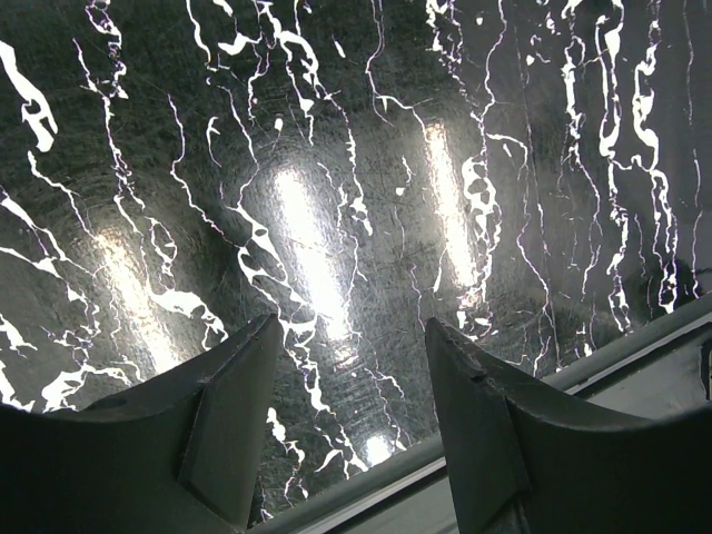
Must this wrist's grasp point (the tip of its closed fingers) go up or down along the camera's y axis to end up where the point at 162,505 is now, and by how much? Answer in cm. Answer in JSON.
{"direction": "down", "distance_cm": 1.8}

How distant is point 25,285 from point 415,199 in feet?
0.776

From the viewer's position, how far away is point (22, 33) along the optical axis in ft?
0.688

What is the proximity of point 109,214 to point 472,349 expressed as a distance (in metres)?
0.216

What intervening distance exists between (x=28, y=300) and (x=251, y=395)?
192mm

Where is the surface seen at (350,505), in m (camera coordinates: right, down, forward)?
(-0.005, 0.186, 0.341)

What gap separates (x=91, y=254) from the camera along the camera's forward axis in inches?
9.39

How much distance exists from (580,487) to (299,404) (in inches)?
10.39

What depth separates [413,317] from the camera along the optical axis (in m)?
0.319

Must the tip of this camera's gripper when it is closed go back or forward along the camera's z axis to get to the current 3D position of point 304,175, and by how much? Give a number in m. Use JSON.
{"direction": "forward", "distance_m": 0.121}

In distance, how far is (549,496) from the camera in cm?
6.1

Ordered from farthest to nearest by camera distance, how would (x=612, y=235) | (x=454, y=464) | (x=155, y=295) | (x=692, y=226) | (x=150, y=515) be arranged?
1. (x=692, y=226)
2. (x=612, y=235)
3. (x=155, y=295)
4. (x=454, y=464)
5. (x=150, y=515)

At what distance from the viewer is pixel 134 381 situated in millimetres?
260

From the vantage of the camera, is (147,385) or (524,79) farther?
(524,79)

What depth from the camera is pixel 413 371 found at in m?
0.329

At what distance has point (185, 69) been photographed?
0.775ft

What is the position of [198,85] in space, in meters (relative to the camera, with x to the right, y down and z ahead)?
(-0.089, -0.104, 0.240)

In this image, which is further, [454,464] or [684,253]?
[684,253]

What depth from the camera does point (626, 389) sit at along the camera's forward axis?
0.417m

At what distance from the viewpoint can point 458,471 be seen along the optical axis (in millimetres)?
109

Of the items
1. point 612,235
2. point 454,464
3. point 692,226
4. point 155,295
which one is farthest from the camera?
point 692,226

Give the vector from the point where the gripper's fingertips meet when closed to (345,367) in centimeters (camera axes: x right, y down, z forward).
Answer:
(-0.7, 4.9, 15.9)

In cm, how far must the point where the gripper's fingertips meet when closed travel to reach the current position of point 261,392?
3.8

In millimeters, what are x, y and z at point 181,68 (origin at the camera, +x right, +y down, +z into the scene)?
(-96, -111, 235)

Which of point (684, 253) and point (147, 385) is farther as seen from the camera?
point (684, 253)

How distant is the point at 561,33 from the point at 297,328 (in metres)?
0.285

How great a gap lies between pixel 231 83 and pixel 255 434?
0.201 meters
